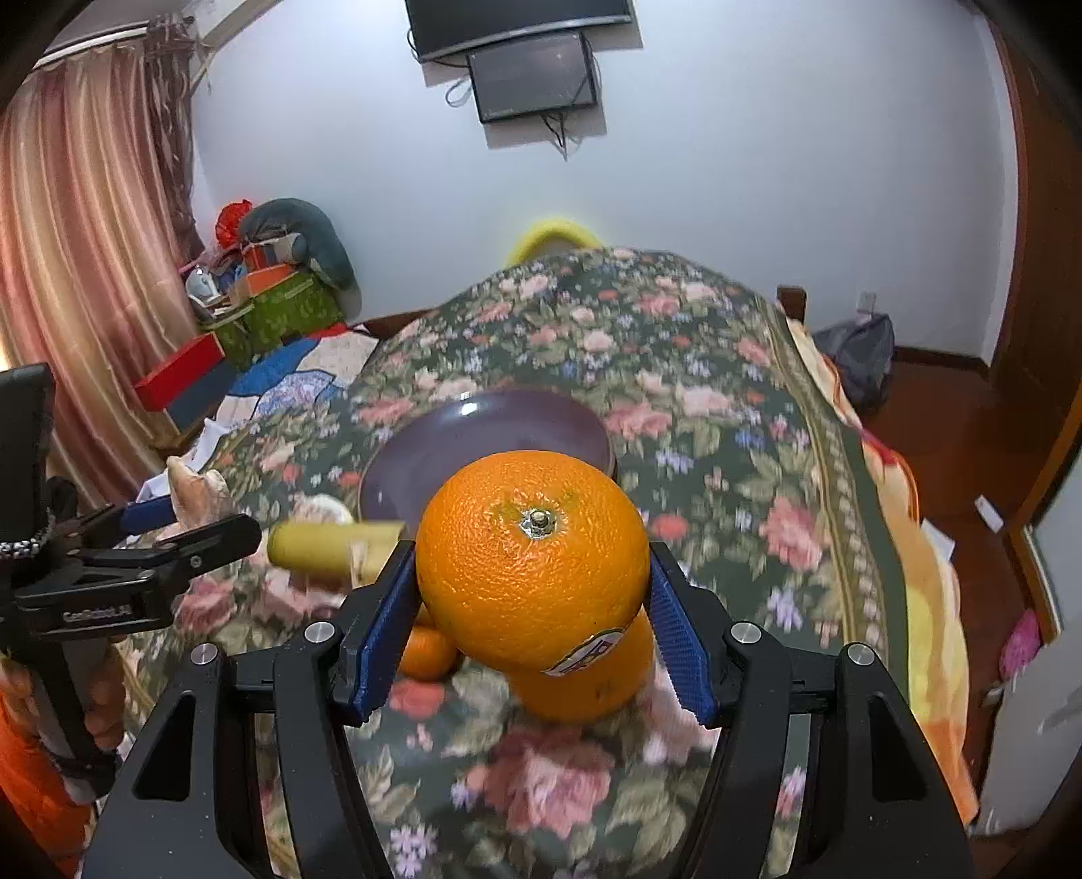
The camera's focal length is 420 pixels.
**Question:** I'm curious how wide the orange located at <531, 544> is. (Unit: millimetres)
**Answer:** approx. 60 mm

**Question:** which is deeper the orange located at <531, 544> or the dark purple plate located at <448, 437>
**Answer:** the dark purple plate

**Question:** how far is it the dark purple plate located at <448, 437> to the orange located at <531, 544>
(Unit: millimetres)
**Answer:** approx. 273 mm

